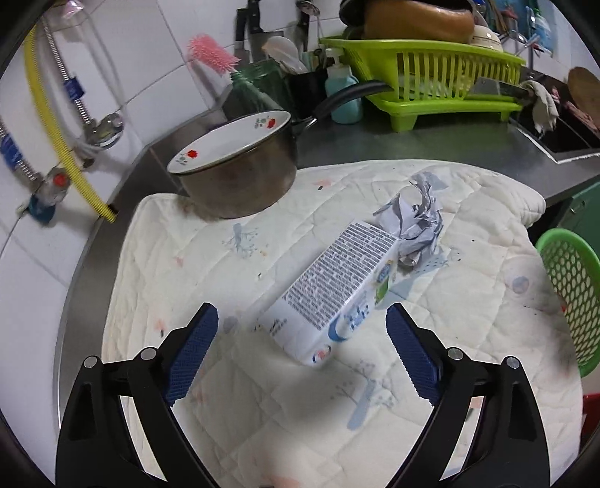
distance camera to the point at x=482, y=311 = 6.1 in
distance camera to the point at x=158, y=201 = 13.2 in
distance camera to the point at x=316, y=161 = 14.1 in
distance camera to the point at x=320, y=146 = 15.2 in
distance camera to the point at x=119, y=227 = 10.0 in
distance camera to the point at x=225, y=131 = 13.5 in
